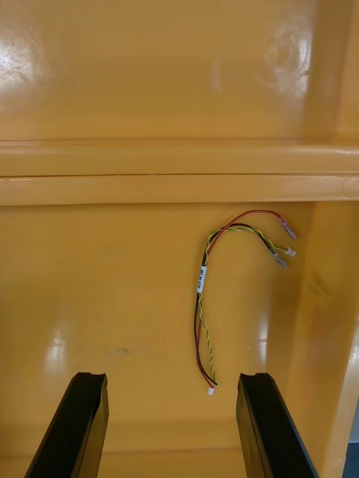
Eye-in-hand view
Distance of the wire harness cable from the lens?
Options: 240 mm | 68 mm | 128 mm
240 mm
